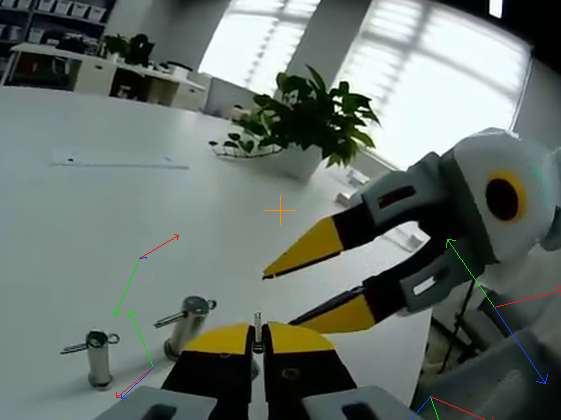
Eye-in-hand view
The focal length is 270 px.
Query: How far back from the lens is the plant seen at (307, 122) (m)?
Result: ~0.79 m
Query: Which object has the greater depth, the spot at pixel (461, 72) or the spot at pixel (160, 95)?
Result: The spot at pixel (160, 95)
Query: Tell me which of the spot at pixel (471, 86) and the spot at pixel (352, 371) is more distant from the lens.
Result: The spot at pixel (471, 86)
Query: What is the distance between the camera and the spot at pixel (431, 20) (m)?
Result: ~1.86 m
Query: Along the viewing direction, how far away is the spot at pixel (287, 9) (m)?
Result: ~2.83 m
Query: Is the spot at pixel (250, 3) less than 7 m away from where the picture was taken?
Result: Yep
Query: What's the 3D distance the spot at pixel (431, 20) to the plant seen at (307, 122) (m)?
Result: ~2.37 m
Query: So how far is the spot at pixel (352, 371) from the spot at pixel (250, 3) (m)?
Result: ~4.40 m
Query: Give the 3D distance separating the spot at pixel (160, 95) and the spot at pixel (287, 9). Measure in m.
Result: ~2.01 m
